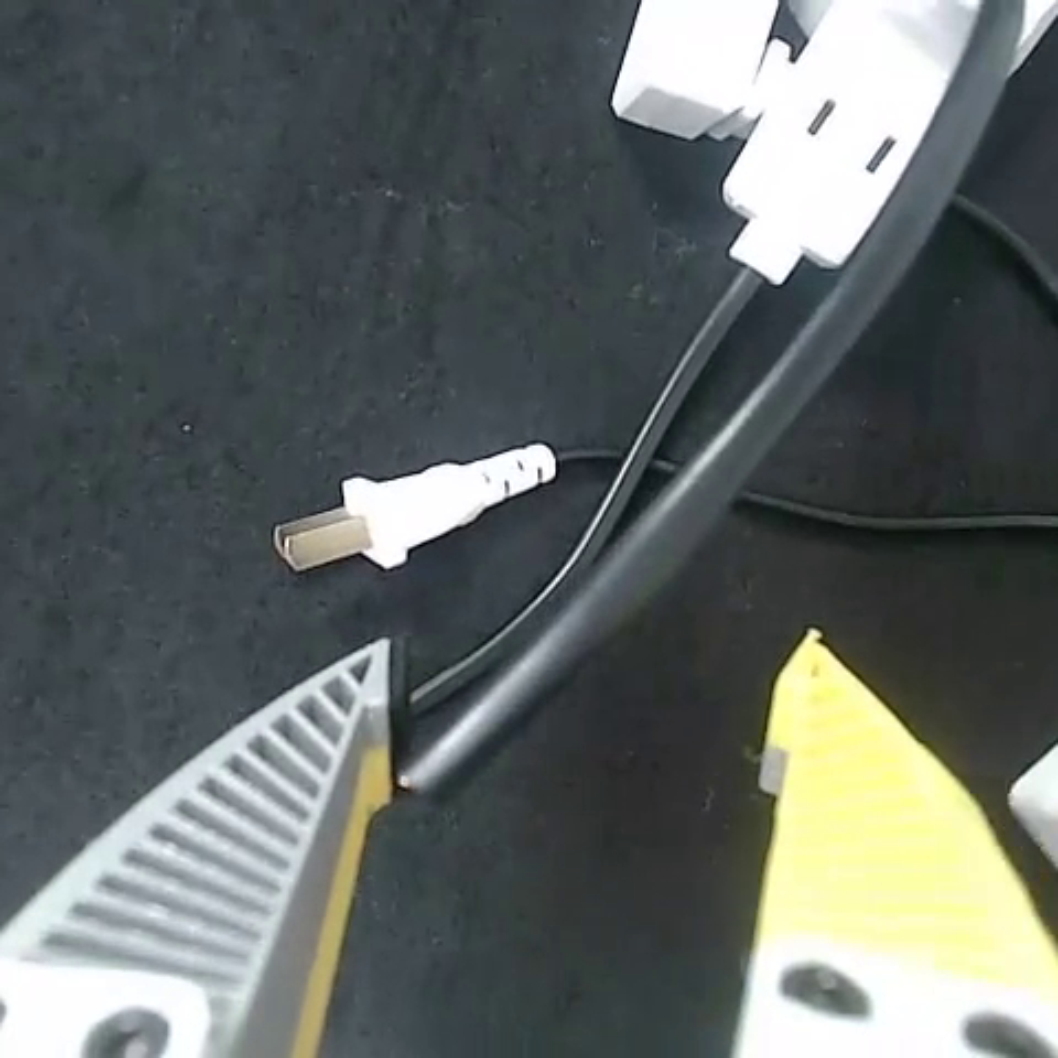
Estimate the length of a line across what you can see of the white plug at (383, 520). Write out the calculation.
True span ≈ 4.5 cm
Edges: (274, 540), (512, 497)
Span in pixels = √((512 - 274)² + (540 - 497)²) = 242 px
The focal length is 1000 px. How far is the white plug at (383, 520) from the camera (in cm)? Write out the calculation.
Depth = focal length × true span / span in pixels = 1000 × 4.5 / 242 = 18.6 cm
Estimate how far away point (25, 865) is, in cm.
17.8
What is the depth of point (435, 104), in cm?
20.6
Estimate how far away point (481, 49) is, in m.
0.209
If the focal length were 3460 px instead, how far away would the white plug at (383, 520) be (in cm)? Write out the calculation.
Depth = focal length × true span / span in pixels = 3460 × 4.5 / 242 = 64.3 cm
